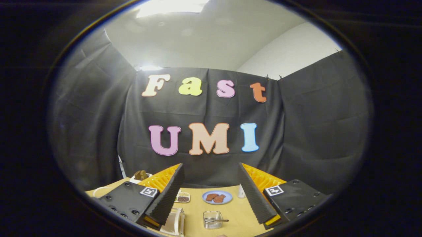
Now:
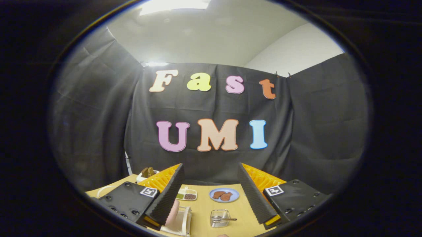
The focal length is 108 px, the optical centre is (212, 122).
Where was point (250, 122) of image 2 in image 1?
[241, 125]
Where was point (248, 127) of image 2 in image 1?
[239, 131]
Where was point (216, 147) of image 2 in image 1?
[208, 151]
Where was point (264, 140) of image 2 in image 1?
[255, 143]
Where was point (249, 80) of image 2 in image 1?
[240, 84]
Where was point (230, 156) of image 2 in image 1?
[222, 159]
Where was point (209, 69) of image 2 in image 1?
[200, 74]
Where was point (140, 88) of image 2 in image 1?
[133, 92]
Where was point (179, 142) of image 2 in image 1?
[171, 145]
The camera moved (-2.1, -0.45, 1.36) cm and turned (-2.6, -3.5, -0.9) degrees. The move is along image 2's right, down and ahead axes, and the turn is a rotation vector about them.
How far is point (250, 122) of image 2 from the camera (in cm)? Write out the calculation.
Same point in image 1: (241, 125)
Lens distortion: small
Corrected for the turn = (241, 125) rotated by (2.6, 3.5, 0.9) degrees = (248, 121)
Shift in x = 248 - 250 = -2 px, too small to triangulate
Depth by eye: about 93.3 cm
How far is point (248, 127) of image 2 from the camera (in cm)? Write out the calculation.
Same point in image 1: (239, 131)
Lens distortion: small
Corrected for the turn = (239, 131) rotated by (2.6, 3.5, 0.9) degrees = (246, 127)
Shift in x = 246 - 248 = -2 px, too small to triangulate
Depth by eye: about 92.6 cm
